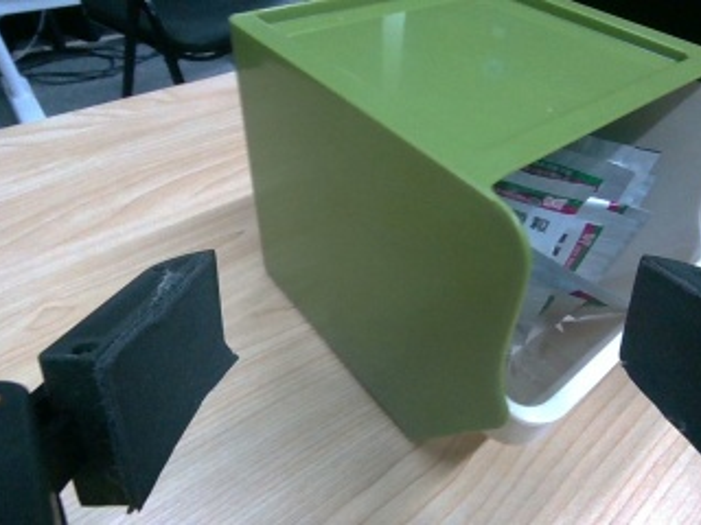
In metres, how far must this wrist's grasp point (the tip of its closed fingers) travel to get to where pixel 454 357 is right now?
0.036

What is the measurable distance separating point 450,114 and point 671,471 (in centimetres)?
17.2

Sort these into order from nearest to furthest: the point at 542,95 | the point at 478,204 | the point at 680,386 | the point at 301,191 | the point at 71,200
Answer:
the point at 680,386, the point at 478,204, the point at 542,95, the point at 301,191, the point at 71,200

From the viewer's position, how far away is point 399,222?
0.132 meters

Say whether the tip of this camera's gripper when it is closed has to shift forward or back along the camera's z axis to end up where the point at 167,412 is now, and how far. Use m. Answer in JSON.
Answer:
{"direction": "back", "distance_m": 0.034}

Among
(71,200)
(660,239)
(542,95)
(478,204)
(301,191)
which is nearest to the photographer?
(478,204)

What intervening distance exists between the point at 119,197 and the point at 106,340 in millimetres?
254

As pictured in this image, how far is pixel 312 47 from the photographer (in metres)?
0.165

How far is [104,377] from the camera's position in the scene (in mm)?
63

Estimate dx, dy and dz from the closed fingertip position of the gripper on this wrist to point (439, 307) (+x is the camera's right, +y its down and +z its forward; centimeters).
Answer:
(0.8, 0.6, 2.1)

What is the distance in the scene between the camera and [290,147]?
168mm

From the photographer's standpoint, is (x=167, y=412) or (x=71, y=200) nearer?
(x=167, y=412)

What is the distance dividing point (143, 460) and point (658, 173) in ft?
0.689

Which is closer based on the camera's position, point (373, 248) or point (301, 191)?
point (373, 248)

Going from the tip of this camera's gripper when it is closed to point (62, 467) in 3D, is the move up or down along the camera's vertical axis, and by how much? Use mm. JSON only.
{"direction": "down", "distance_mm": 20}

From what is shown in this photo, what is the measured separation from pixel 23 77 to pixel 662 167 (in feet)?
5.858

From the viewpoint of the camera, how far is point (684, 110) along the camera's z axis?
173mm

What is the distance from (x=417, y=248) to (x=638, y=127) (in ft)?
0.420

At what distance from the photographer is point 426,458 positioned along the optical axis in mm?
188

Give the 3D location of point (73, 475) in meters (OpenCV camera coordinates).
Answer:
(-0.038, 0.029, 0.067)

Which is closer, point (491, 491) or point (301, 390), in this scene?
point (491, 491)

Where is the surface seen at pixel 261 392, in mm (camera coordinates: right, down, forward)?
(-38, 56, 207)

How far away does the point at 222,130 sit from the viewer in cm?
34.7

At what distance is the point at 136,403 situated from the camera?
0.069m

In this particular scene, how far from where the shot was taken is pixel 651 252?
20.2cm

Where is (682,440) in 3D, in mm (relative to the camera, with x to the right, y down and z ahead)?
(143, 77, 194)

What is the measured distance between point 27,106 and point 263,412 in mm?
1648
